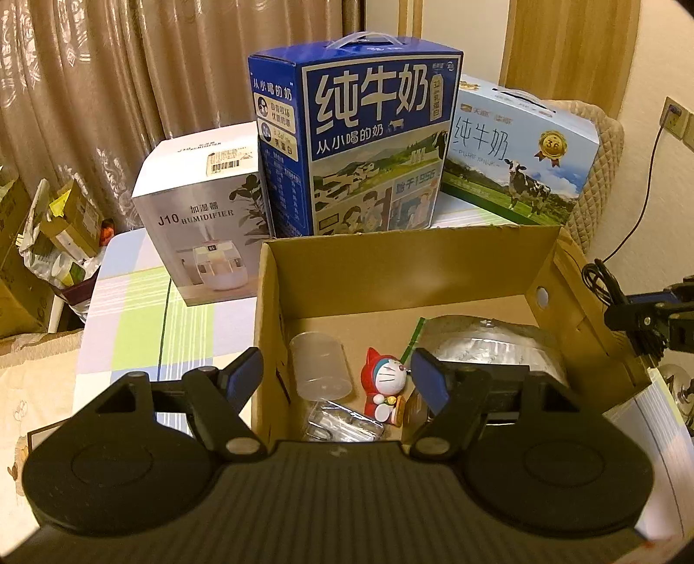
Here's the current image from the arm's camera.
Work out how far the silver foil bag near 490,347 is from the camera's viewpoint. Give it in centimeters.

30.0 centimeters

does the open cardboard box near 577,299 exceed 20 centimeters in distance from the camera
Write 1 for yes and 0 for no.

1

Tell me how far into the scene the white humidifier box near 203,208 sits, measured from the camera. Give it in centimeters.

29.4 centimeters

How far is the point at 256,162 from me, looking through this camera in centimeters?

28.7 centimeters

Find the distance between the point at 343,141 and the camera. Give it in centimeters.

28.1 centimeters

